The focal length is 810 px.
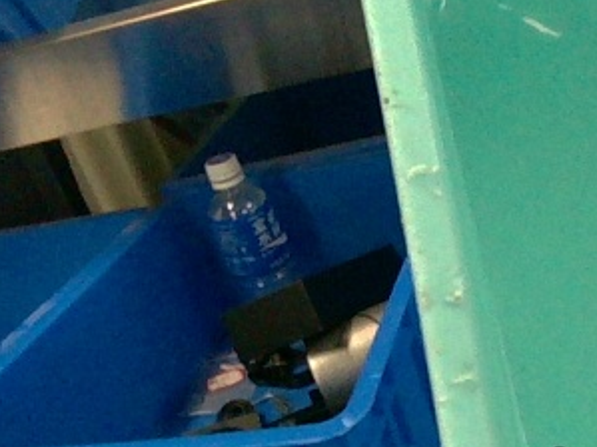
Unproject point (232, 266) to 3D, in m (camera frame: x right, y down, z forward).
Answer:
(-0.060, 0.042, 0.798)

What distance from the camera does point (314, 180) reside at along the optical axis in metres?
0.836

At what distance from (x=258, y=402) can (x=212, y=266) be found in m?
0.197

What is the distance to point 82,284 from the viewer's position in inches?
28.85

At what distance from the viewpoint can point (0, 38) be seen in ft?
2.391

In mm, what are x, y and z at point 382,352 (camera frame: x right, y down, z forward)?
(49, 76, 475)

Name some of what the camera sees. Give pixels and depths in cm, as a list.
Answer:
- bottle (246, 228): 77.7 cm

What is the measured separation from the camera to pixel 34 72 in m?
0.699

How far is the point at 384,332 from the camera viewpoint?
1.621ft

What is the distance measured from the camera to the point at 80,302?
0.714 meters

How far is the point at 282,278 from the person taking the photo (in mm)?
807

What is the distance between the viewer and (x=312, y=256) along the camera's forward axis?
86.2 centimetres
